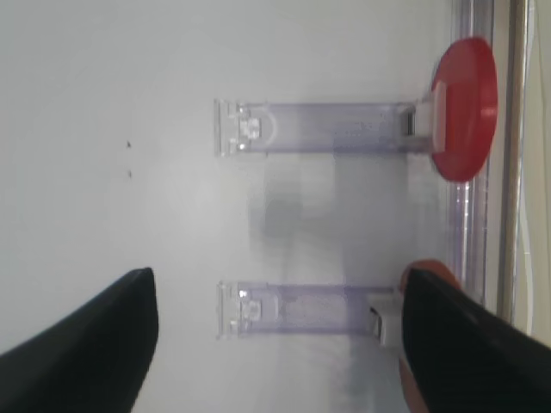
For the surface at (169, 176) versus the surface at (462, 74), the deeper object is the surface at (169, 176).
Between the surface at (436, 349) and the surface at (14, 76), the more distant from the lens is the surface at (14, 76).
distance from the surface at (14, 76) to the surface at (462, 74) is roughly 29.9 cm
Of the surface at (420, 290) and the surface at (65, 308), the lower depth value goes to the surface at (420, 290).
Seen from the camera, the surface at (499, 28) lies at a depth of 29.0 cm.
